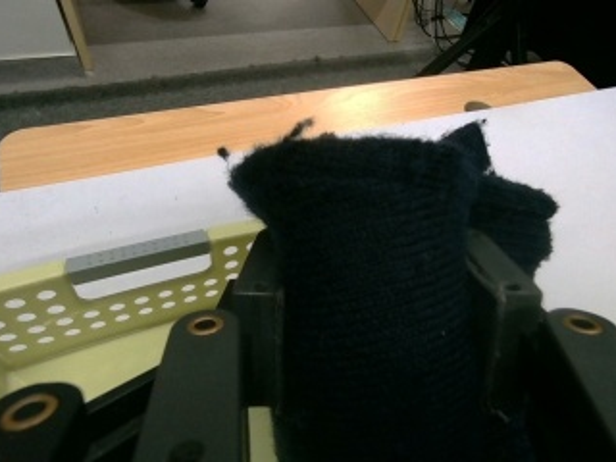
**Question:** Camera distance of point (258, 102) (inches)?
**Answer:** The depth is 19.3 inches.

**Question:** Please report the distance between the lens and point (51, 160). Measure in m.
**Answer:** Its depth is about 0.400 metres.

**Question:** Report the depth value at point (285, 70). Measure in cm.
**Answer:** It's about 149.8 centimetres away.

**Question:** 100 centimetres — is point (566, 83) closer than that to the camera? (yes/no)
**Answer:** yes

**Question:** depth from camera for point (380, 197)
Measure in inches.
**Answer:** Somewhere near 2.9 inches.

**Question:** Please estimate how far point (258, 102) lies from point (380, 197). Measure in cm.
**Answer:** They're about 44.5 centimetres apart.

